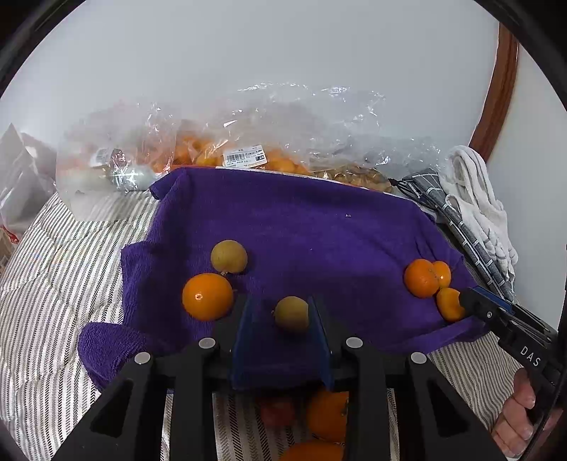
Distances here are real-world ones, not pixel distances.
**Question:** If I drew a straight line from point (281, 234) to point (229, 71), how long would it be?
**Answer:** about 27.9 cm

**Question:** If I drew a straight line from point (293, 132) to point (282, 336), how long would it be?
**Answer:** about 28.7 cm

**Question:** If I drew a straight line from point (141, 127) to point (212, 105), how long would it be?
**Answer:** about 12.0 cm

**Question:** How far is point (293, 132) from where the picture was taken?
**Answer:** about 30.3 cm

